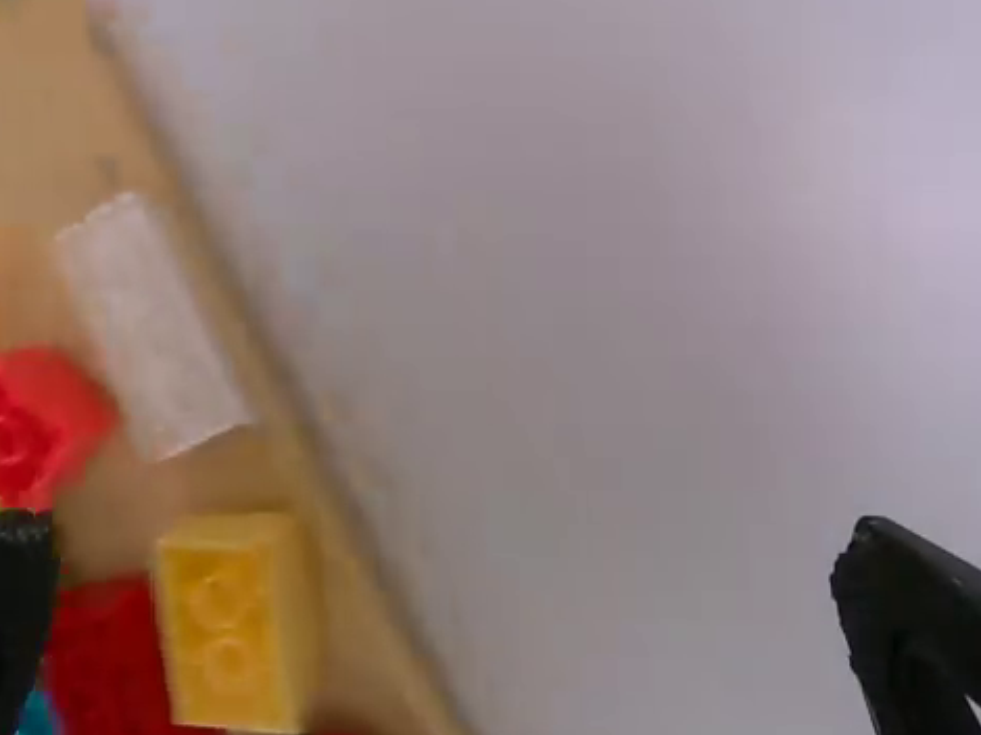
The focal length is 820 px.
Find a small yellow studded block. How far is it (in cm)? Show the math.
Pixel: (228, 621)
Opposite edges: (160, 630), (316, 621)
Size in the image = √((316 - 160)² + (630 - 621)²) = 156 px
Physical size ≈ 3.8 cm
Depth = focal length · physical size / size in the image = 820 · 3.8 / 156 = 20.0 cm
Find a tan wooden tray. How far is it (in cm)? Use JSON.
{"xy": [5, 132], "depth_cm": 22.5}
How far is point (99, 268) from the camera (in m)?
0.207
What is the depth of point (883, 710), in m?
0.085
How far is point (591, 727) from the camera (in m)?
0.198
